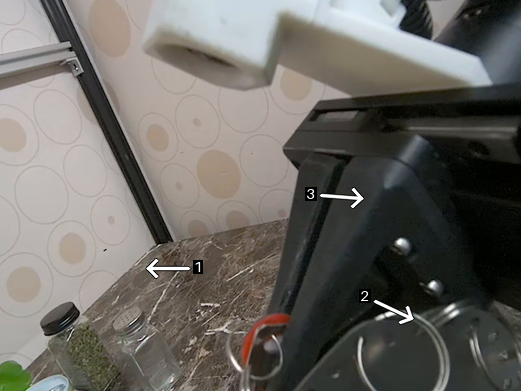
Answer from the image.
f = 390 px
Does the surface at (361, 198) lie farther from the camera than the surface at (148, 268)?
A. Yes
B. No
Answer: B
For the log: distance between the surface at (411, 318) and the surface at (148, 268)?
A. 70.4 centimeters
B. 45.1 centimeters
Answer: A
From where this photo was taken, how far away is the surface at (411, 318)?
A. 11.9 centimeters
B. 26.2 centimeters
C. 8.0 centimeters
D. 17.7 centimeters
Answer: A
